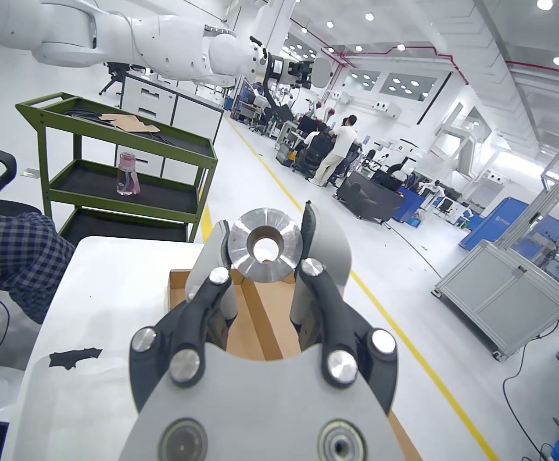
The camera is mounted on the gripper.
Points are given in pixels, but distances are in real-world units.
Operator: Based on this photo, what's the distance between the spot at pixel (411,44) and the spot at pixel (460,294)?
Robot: 522 cm
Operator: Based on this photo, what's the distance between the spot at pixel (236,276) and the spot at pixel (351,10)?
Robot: 586 cm
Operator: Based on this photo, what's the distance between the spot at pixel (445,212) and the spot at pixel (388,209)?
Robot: 331 cm
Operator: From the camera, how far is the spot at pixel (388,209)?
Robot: 338 cm
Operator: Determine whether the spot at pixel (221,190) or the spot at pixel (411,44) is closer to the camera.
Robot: the spot at pixel (221,190)
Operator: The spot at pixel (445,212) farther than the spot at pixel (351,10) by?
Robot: 158 cm
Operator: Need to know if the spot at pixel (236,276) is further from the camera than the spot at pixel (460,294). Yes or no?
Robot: no
